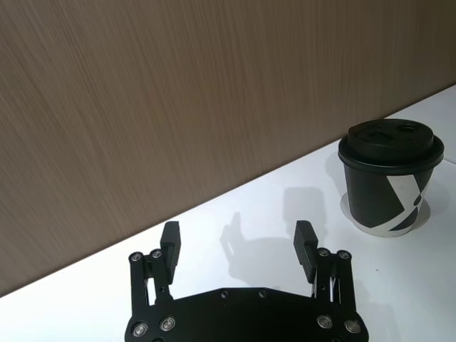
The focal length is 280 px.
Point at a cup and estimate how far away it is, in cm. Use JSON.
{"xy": [390, 156], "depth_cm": 24.2}
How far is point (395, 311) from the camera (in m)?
0.227
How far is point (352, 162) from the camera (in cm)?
26.0
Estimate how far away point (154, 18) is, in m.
0.304
